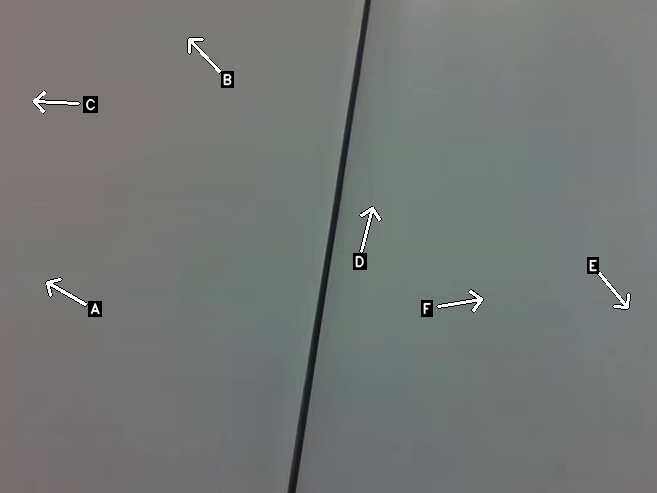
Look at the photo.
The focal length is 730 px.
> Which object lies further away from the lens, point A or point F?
point F
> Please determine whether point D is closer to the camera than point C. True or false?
false
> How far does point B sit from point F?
271 millimeters
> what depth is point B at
519 millimeters
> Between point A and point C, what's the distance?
101 millimeters
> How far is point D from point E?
242 millimeters
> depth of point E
425 millimeters
